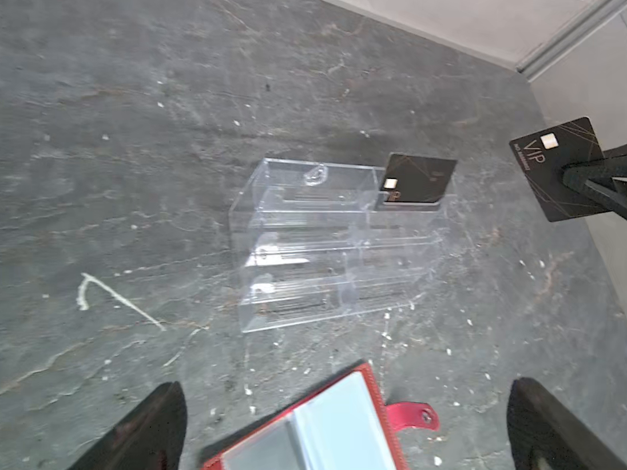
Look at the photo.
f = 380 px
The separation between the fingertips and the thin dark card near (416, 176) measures 11.3 inches.
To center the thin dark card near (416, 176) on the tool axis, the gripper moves 2.7 inches right and 2.6 inches down.
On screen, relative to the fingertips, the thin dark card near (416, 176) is higher.
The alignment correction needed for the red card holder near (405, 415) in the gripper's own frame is 2.2 inches right and 9.9 inches down.
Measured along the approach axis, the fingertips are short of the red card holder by 6.7 inches.
